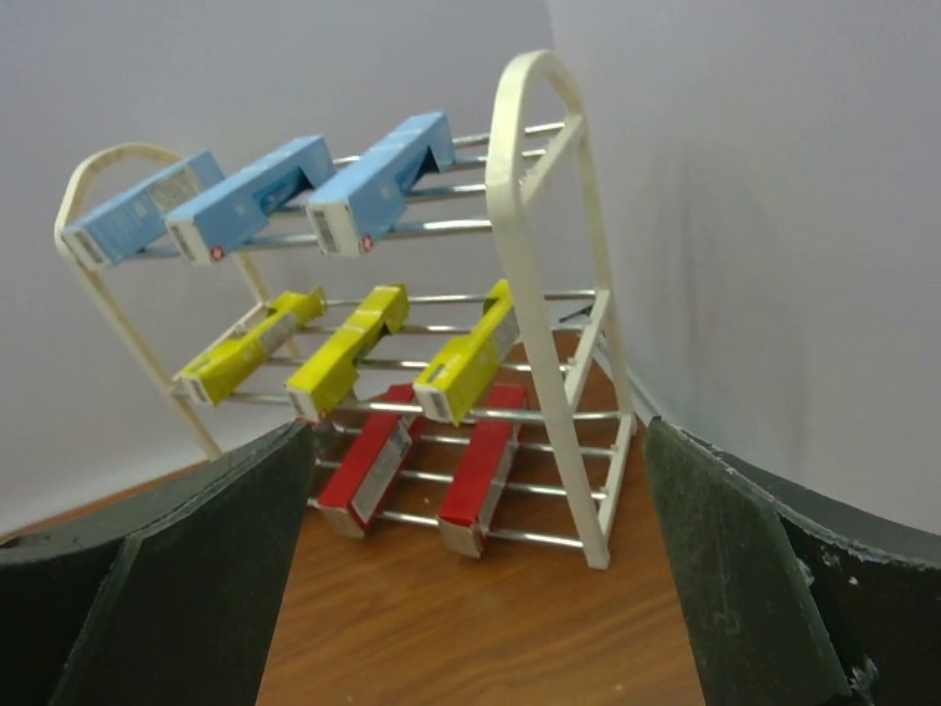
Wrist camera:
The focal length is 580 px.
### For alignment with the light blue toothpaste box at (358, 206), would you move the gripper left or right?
Left.

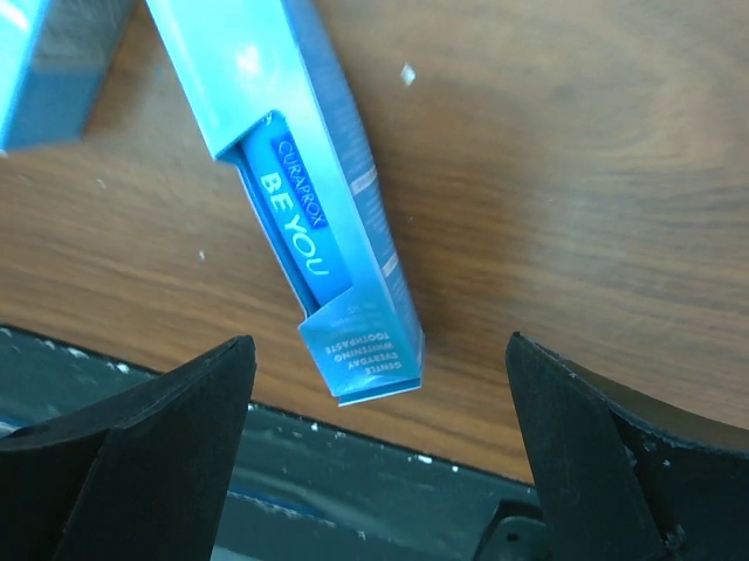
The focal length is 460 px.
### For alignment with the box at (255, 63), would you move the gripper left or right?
Left.

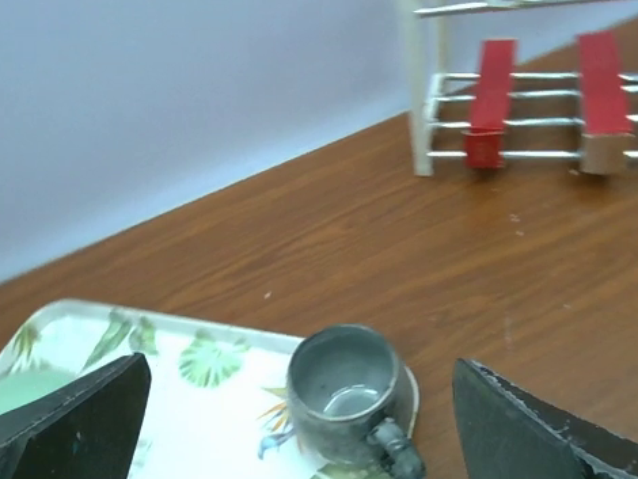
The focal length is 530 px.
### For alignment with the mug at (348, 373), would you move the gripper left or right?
Right.

